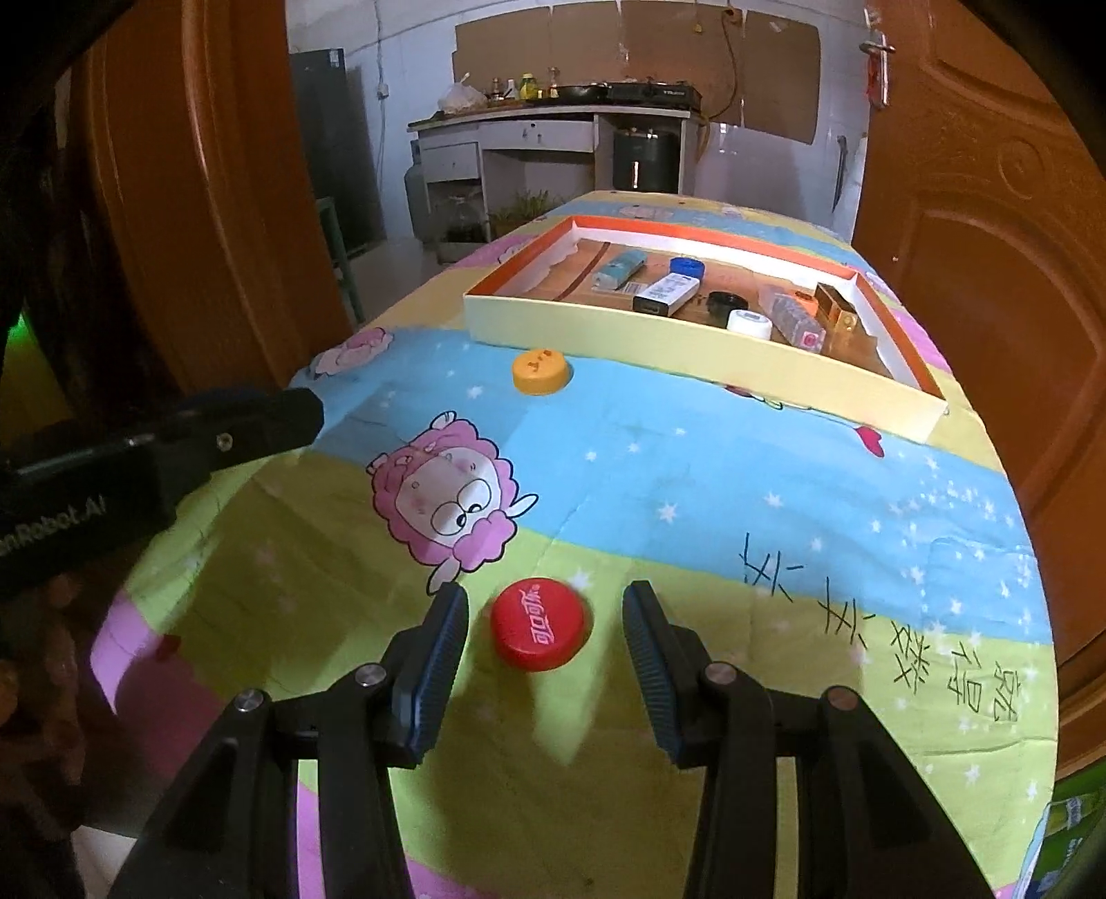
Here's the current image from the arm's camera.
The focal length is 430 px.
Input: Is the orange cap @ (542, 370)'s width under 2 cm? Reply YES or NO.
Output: NO.
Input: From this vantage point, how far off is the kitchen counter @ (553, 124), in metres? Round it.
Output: Approximately 1.17 m.
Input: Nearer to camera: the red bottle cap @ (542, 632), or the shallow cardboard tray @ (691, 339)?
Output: That would be the red bottle cap.
